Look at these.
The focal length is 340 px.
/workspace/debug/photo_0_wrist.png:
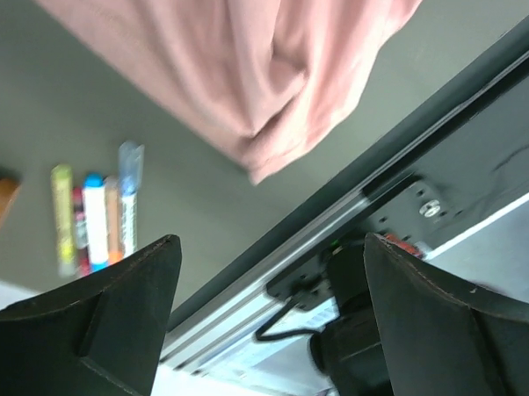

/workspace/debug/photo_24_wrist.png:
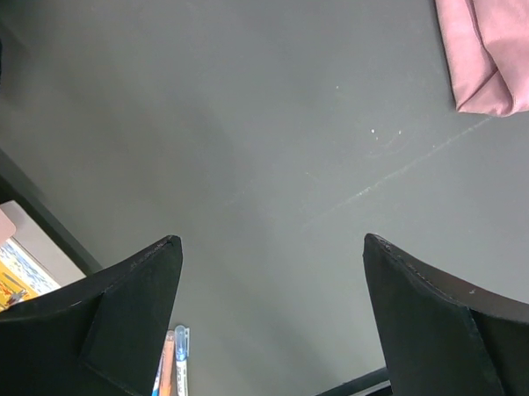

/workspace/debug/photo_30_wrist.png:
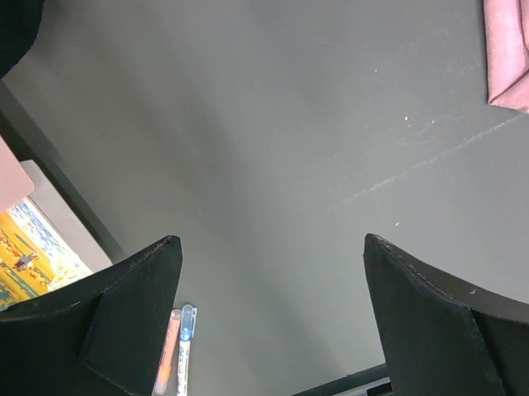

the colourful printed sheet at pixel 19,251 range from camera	303 millimeters
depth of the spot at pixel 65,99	302 millimeters
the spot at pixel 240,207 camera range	319 millimeters
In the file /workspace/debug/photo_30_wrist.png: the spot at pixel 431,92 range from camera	266 millimeters
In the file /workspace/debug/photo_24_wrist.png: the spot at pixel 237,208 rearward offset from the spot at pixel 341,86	48 millimeters
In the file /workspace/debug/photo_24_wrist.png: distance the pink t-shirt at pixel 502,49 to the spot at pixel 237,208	235 millimeters
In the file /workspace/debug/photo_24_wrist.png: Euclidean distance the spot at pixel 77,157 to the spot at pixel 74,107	46 millimeters
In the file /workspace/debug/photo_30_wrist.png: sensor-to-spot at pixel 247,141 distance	297 millimeters
